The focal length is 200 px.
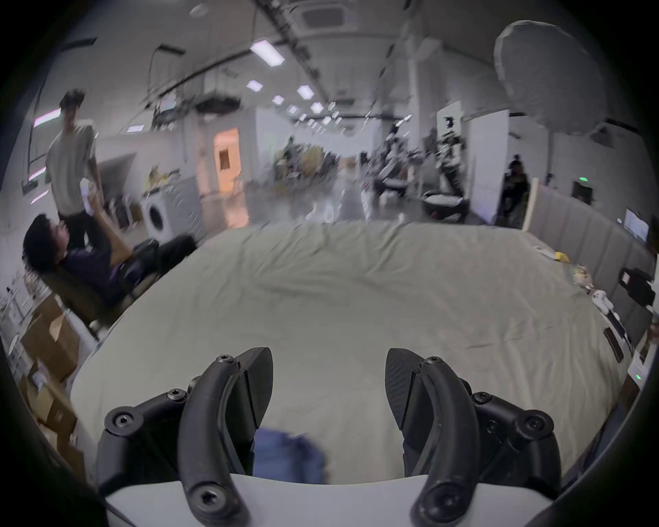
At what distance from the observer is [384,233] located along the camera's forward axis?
2.709 feet

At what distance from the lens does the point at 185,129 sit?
4430 millimetres

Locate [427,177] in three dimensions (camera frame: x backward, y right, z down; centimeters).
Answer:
(-415.9, 242.0, -214.3)

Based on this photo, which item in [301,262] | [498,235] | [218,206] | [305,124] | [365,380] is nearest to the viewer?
[365,380]

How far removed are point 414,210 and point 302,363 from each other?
10.435ft

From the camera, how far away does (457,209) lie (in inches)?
89.75

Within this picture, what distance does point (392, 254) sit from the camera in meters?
0.666

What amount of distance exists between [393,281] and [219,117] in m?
8.063

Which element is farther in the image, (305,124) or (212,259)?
(305,124)

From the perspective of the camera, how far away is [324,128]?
5.795 m

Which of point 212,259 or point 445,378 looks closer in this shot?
point 445,378

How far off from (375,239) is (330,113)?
7.041 metres

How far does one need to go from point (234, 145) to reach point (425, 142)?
6.188 metres

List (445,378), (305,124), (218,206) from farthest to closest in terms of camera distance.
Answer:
(305,124)
(218,206)
(445,378)

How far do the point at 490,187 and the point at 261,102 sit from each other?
7.528 meters

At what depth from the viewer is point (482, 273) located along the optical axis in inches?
21.05

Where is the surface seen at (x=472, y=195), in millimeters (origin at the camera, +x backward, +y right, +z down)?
(-2784, 2570, -1239)

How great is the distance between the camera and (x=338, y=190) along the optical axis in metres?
4.595

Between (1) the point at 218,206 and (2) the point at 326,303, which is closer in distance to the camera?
(2) the point at 326,303

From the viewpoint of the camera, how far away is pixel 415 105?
3935 millimetres

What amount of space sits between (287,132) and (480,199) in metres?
6.386

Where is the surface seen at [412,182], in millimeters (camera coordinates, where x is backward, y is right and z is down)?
(-4045, 1915, -1910)

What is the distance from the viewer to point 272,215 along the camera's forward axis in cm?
321.4
